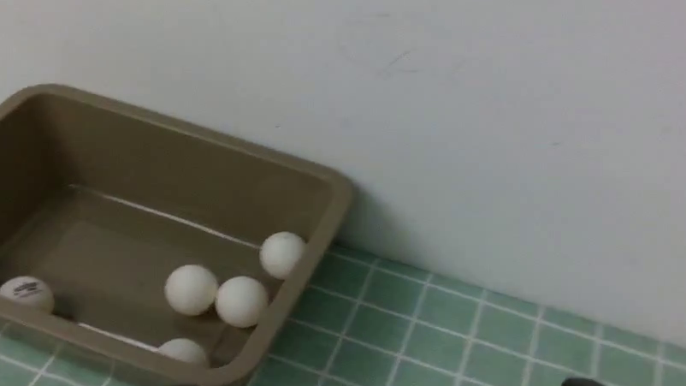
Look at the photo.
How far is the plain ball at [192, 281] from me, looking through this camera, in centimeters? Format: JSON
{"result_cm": 59.5}
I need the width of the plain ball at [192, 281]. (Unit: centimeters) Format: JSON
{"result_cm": 3.9}
